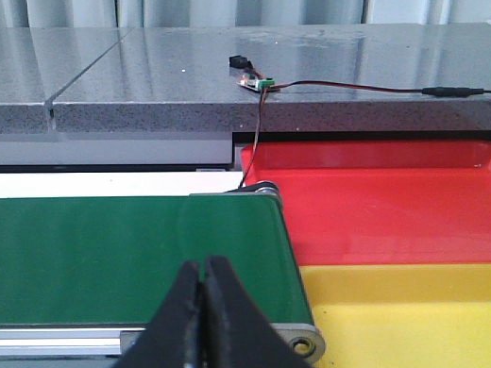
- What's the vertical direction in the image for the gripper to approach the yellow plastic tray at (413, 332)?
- Down.
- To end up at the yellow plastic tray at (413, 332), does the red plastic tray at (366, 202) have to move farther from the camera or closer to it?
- Closer.
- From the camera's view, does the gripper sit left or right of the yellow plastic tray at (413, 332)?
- Left.
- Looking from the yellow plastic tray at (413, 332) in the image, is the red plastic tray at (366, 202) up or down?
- Up.
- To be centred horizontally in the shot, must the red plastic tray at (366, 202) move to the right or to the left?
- Left.
